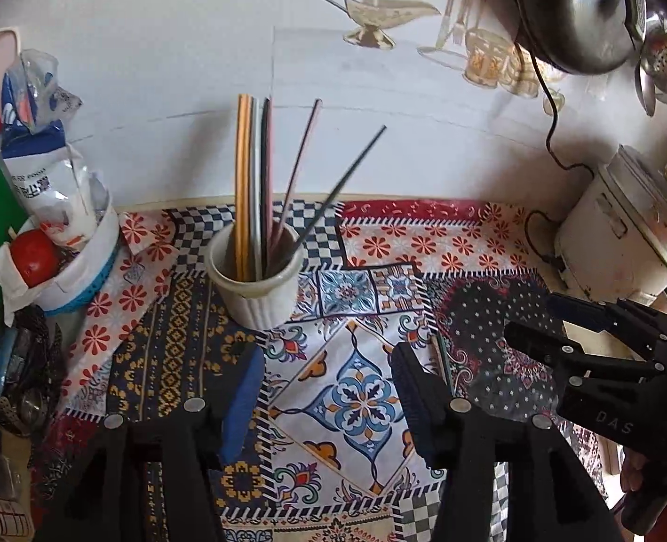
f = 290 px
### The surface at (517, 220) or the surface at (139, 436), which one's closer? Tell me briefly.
Going with the surface at (139, 436).

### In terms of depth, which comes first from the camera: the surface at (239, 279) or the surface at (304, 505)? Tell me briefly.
the surface at (304, 505)

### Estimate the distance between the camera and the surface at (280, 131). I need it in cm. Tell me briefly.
About 30.9 centimetres from the camera.

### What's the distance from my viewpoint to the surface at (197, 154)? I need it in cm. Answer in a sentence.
Its depth is about 31.3 centimetres.

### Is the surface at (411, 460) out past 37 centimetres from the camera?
No.

